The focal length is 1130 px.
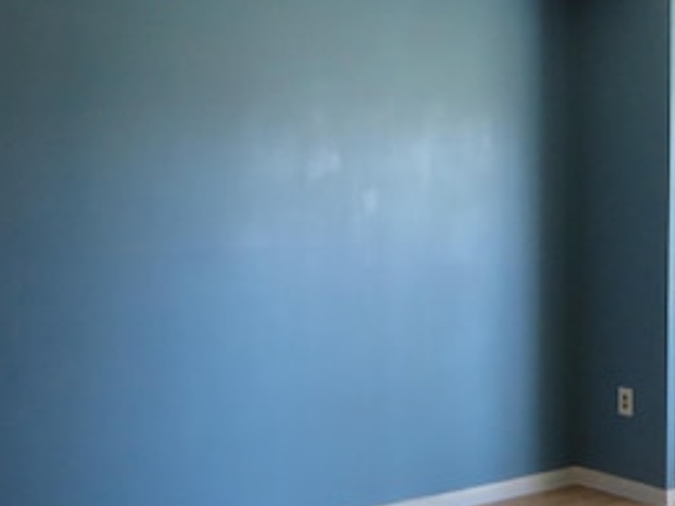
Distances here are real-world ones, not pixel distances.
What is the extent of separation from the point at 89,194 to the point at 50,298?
0.38 metres

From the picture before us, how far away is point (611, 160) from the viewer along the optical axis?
5.04 metres

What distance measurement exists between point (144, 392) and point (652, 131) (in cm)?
243

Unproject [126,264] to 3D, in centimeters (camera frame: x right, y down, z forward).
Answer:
(-74, 4, 401)

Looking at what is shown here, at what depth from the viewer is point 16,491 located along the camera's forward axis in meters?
3.83

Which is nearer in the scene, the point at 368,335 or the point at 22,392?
the point at 22,392

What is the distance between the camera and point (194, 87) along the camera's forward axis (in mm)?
4118

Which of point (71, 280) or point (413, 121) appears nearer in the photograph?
point (71, 280)

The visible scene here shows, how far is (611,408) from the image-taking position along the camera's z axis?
510cm

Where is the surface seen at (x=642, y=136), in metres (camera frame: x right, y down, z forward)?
(1.35, -0.51, 4.90)

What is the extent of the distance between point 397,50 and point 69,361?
5.95ft

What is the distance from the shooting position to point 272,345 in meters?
4.34

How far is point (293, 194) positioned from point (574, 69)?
163cm

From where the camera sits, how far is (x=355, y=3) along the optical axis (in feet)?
14.7

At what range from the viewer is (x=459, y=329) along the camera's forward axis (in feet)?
16.0

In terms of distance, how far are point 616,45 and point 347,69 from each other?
1329mm

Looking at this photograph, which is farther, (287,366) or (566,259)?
(566,259)

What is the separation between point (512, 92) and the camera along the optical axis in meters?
4.98

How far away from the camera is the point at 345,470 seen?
15.0 feet

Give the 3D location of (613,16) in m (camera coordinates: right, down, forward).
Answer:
(1.25, -1.06, 4.99)

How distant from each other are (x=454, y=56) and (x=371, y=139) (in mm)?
578
